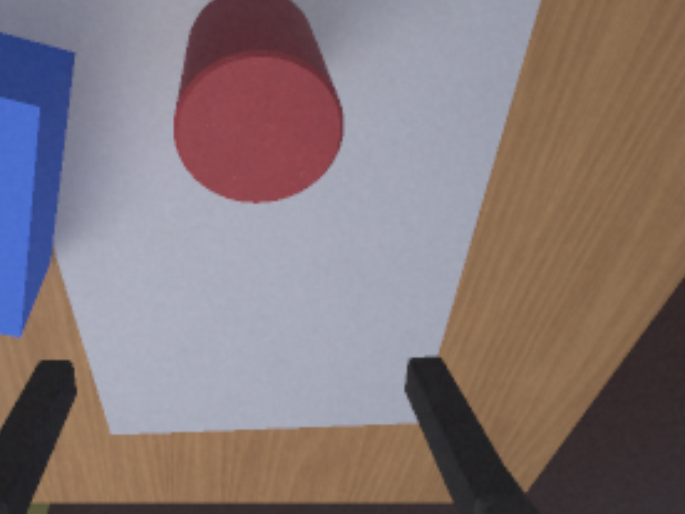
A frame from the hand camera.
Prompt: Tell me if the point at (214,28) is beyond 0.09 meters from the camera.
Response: Yes.

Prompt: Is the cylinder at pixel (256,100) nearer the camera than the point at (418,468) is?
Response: Yes.

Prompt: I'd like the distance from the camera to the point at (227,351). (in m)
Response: 0.330 meters.

